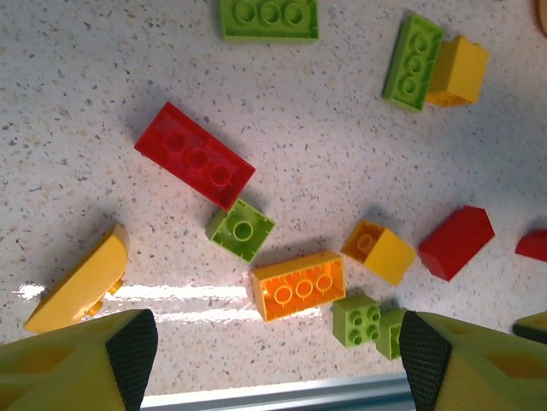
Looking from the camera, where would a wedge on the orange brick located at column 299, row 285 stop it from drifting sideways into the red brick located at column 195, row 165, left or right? left
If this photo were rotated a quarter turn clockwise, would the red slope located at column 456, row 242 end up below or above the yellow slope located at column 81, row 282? below
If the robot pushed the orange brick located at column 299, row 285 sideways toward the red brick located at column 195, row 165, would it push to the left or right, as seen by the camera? left
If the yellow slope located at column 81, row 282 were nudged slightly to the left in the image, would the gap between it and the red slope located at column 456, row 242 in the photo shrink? no
